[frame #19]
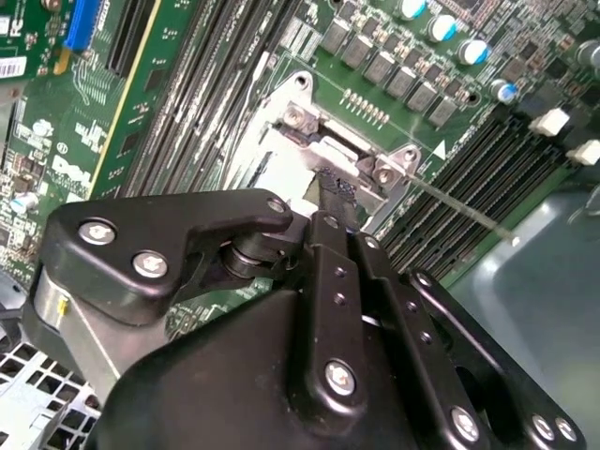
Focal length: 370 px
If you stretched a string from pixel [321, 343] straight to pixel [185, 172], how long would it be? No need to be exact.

13cm

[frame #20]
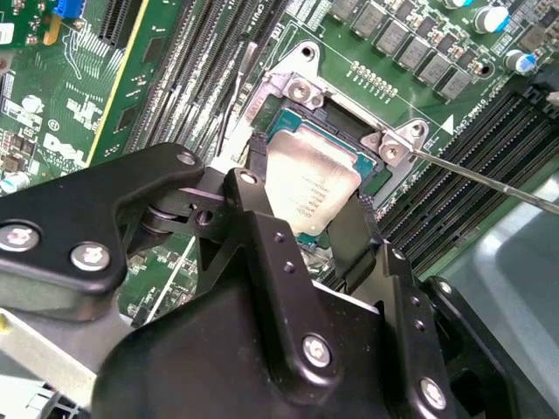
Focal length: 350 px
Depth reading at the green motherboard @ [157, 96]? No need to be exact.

14cm

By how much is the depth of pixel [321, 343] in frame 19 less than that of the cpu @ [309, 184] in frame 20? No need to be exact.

9cm

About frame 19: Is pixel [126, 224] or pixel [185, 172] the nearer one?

Pixel [126, 224]

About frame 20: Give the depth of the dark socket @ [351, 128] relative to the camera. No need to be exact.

15cm

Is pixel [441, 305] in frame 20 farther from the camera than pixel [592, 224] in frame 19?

No

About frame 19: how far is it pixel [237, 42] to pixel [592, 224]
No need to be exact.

16cm

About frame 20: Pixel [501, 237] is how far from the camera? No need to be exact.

16cm

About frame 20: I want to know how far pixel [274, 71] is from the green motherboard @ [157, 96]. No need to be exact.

5cm

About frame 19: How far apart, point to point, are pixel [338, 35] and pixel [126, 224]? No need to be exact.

11cm

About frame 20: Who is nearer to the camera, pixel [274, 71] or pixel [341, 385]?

Pixel [341, 385]

